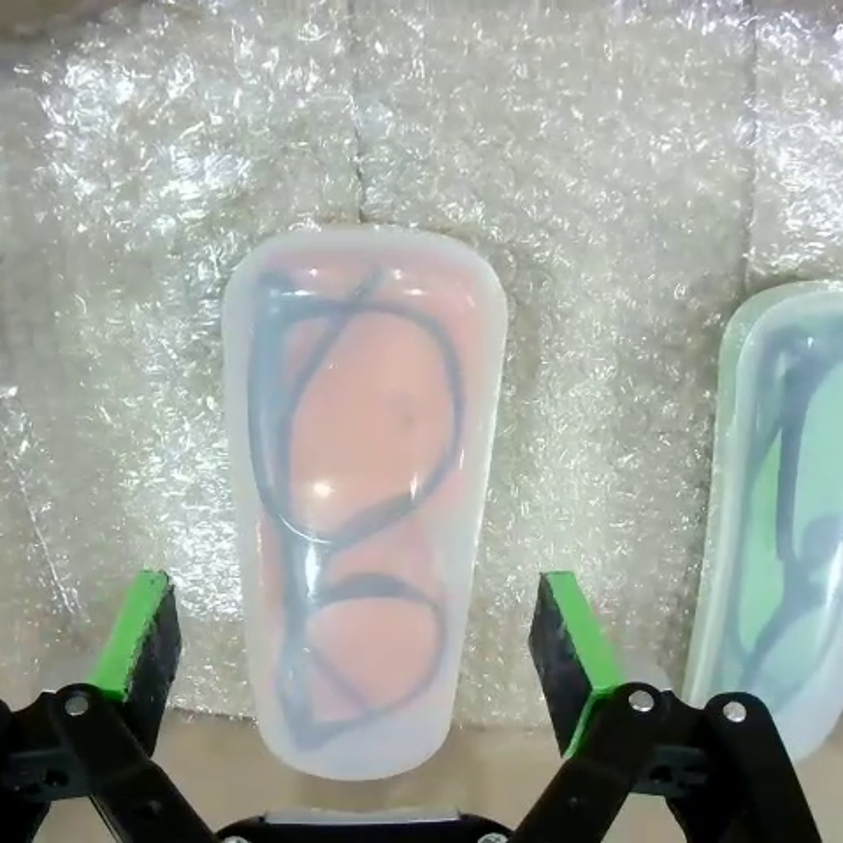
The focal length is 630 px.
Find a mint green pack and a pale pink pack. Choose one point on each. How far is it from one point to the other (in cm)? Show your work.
Mint green pack: pixel (796, 501), depth ≈ 14.0 cm
Pale pink pack: pixel (362, 483), depth ≈ 17.3 cm
Offset across the image ≈ 11.5 cm
Depth offset = 17.3 − 14.0 = 3.3 cm
Straight-line distance = √(offset across the image² + depth offset²) = √(11.5² + 3.3²) = 12.0 cm
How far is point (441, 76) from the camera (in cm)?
13.2
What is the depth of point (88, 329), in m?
0.17
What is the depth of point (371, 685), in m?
0.20
